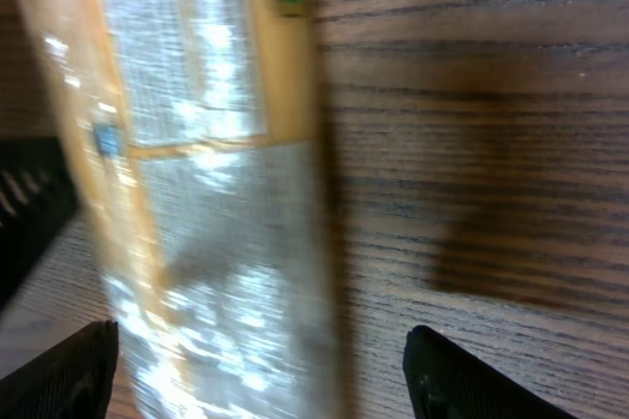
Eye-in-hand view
Query: Follow the gripper's pointing line: does it get within 2 inches of the package? Reply YES or NO.
Result: NO.
Query: Is the gripper going to be short of the package even after moving 0.7 inches in the direction it points? Reply YES or NO.
Result: YES.
